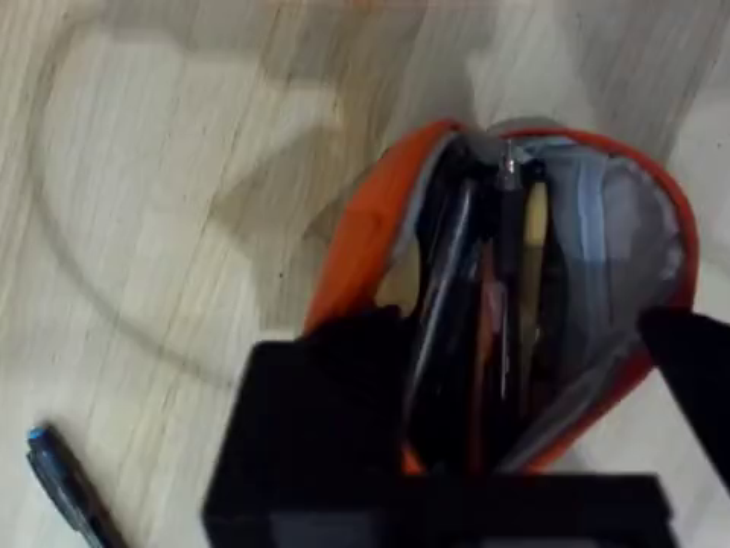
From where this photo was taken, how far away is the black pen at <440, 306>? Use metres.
0.231 m

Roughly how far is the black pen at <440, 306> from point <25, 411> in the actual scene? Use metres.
0.203 m

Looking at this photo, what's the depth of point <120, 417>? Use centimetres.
27.6 cm

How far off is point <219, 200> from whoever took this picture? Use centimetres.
25.5 cm

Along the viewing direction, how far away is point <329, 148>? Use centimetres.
25.3 cm

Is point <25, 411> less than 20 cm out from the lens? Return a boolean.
False

